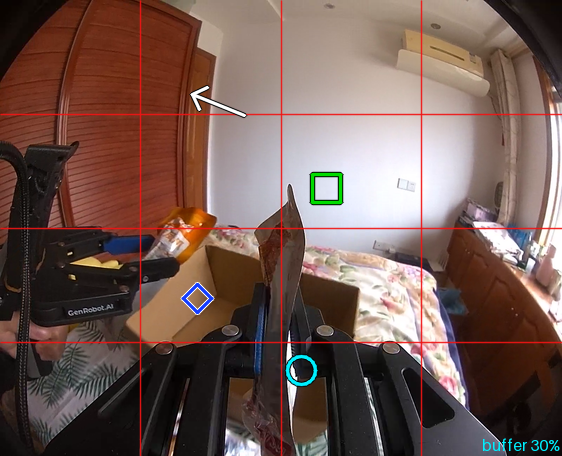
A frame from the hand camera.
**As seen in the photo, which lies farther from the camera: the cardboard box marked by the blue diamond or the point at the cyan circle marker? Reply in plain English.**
It's the cardboard box marked by the blue diamond.

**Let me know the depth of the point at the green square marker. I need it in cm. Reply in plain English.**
The point at the green square marker sits about 183.7 centimetres away.

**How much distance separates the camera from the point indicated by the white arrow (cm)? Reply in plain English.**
Roughly 159.5 centimetres.

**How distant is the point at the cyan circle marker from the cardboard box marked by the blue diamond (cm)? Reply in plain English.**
Straight line: 37.8 centimetres.

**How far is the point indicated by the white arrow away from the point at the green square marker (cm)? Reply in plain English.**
roughly 151.8 centimetres

